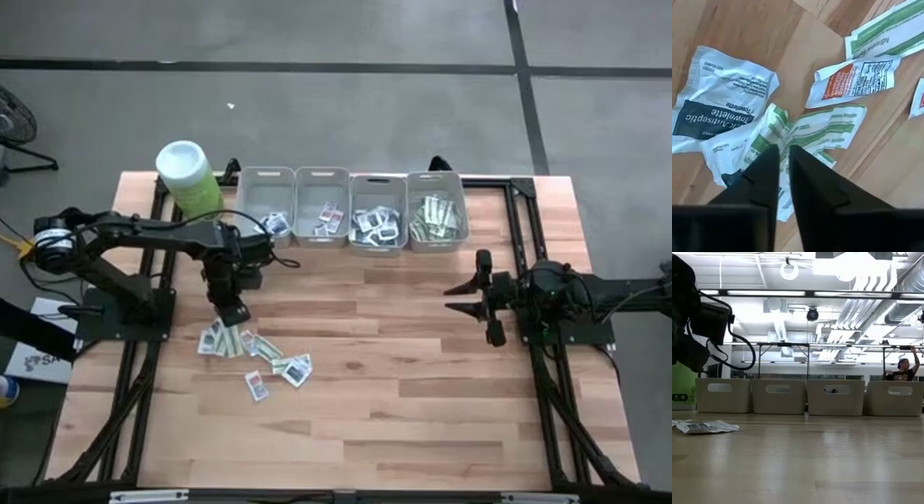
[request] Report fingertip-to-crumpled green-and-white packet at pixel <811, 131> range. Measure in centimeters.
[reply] 4.7 centimetres
